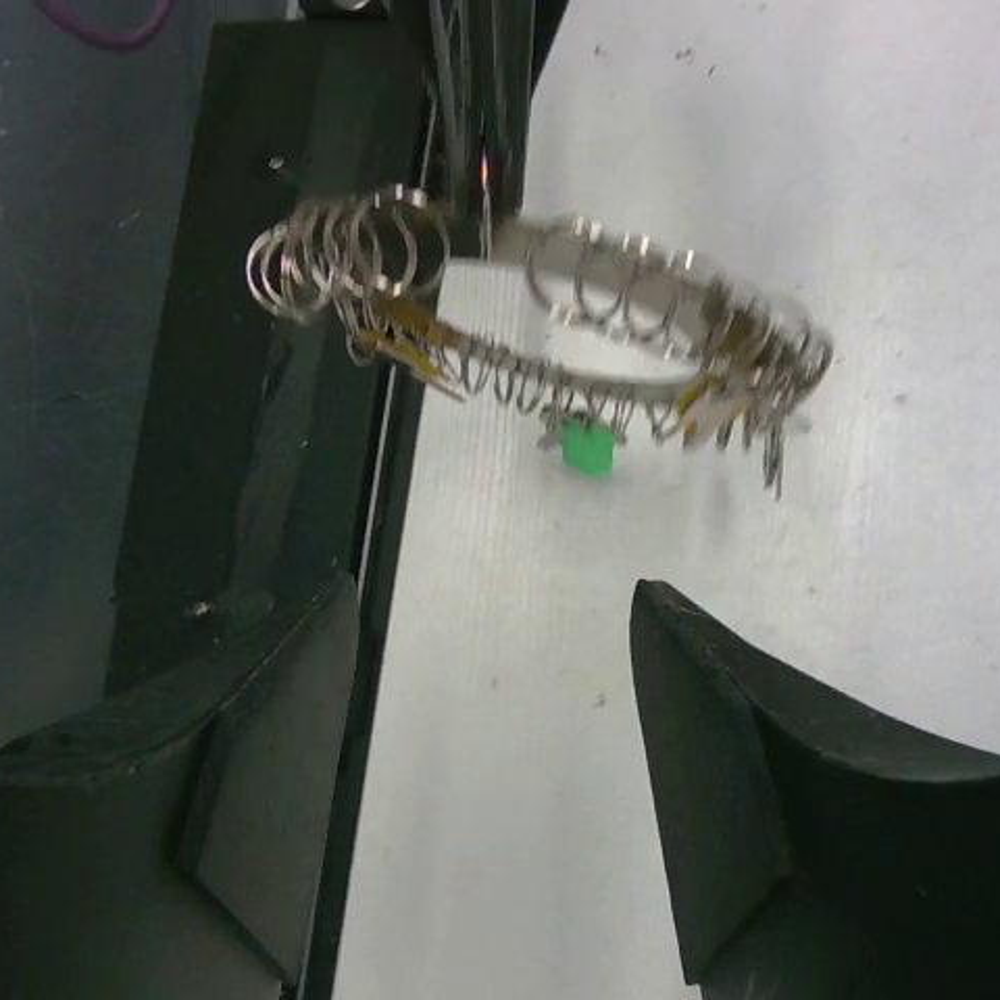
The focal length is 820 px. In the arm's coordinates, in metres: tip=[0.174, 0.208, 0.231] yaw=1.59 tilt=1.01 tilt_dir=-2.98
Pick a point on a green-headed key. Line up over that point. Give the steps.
Green-headed key: at (584, 446)
Going straight down, the gripper lands at: (611, 602)
Offset right in the picture: about -0.012 m
Offset up in the picture: about 0.072 m
Picture right, in the arm's axes = (cos(yaw), sin(yaw)) = (cos(1.59), sin(1.59)) = (-0.019, 1.000)
Picture up, in the arm's axes = (-sin(yaw), cos(yaw)) = (-1.000, -0.019)
Move = offset right * picture right + offset up * picture up = -0.012 * (-0.019, 1.000) + 0.072 * (-1.000, -0.019) = (-0.072, -0.013) m
Target = tip + move = (0.174, 0.208) + (-0.072, -0.013) = (0.102, 0.195) m
Length of the move = sqrt((-0.072)^2 + (-0.013)^2) = 0.073 m
Already lined up (within 0.02 m)? 0.073 >= 0.02, so no
